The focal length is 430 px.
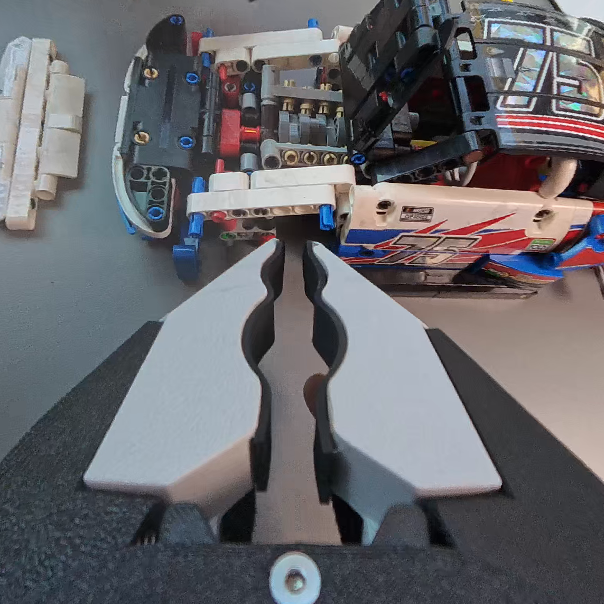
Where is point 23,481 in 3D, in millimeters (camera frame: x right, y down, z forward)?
(-42, 27, 65)

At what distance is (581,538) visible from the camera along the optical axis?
0.059m

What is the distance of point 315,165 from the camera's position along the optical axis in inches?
6.71

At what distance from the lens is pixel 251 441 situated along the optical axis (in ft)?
0.233

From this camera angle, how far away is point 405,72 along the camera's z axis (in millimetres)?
129

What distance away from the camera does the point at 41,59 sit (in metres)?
0.194

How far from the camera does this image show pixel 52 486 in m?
0.064

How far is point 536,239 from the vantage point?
170 mm

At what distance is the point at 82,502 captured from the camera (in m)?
0.063

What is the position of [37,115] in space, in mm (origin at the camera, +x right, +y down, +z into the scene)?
(-118, -83, 185)

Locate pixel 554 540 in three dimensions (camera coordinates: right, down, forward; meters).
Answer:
(0.034, 0.032, 0.059)

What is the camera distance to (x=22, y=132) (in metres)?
0.181
